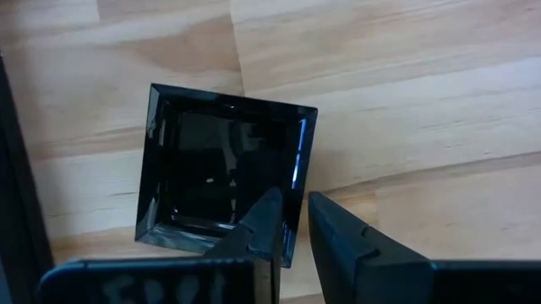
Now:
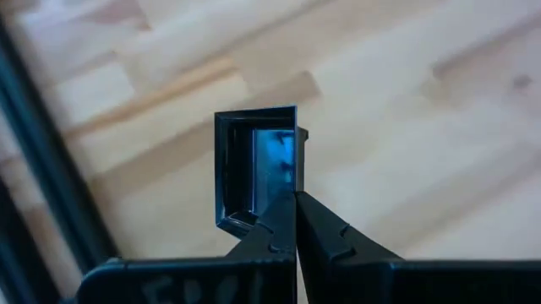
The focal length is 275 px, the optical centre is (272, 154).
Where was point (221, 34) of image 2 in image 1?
[372, 156]
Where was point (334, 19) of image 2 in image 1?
out of view
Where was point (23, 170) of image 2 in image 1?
out of view
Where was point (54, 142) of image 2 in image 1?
[30, 263]
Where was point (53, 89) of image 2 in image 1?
[50, 163]
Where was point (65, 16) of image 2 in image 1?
[96, 36]
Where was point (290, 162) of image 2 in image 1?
moved
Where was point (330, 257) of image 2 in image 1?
on the gripper
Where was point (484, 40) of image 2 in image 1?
out of view
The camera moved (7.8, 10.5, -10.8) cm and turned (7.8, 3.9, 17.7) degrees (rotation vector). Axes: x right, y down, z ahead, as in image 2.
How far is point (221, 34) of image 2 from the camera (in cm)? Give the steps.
Same point in image 1: (372, 156)
Lens distortion: small
Corrected for the turn = (372, 156) rotated by (-7.8, -3.9, -17.7) degrees = (353, 165)
Disparity in x = 353 - 221 = 132 px
Pixels from centre = 353 - 272 = 81 px
Depth = (focal length × move right - pixels from centre × move ahead) / disparity = (275 × 7.8 - 81 × (-10.8)) / 132 = (2145 - (-874.8)) / 132 = 3019.8 / 132 = 22.9 cm
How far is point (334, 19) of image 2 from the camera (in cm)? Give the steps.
Same point in image 1: out of view, so can't triangulate
Depth ≈ 23.0 cm
